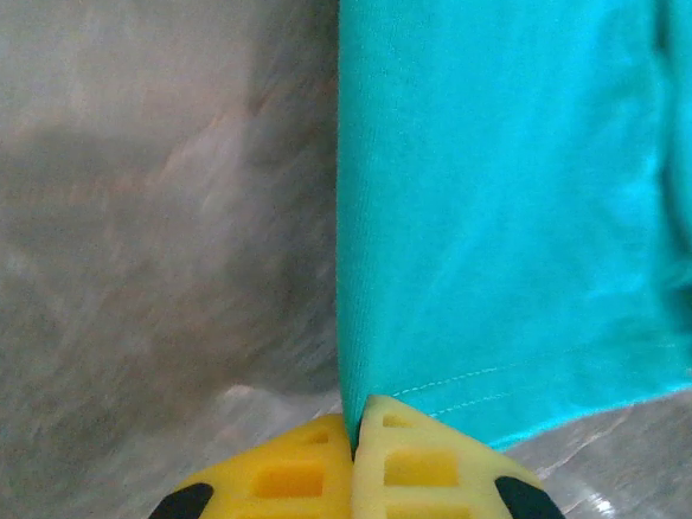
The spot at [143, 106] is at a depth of 3.7 in.
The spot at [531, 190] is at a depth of 5.6 in.
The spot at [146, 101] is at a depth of 3.7 in.
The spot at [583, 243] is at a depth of 6.2 in.
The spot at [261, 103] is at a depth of 4.2 in.
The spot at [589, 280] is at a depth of 6.3 in.
